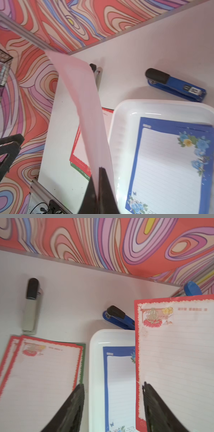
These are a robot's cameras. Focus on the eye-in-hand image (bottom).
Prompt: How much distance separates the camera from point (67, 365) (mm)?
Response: 358

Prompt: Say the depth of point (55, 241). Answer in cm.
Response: 45.1

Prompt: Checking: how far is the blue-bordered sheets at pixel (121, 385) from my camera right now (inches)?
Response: 15.3

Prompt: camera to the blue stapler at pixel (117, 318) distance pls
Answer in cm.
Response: 44.8

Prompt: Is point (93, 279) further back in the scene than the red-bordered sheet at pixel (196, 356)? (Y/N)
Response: Y

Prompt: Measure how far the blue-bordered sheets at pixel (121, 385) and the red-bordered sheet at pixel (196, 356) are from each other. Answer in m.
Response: 0.266

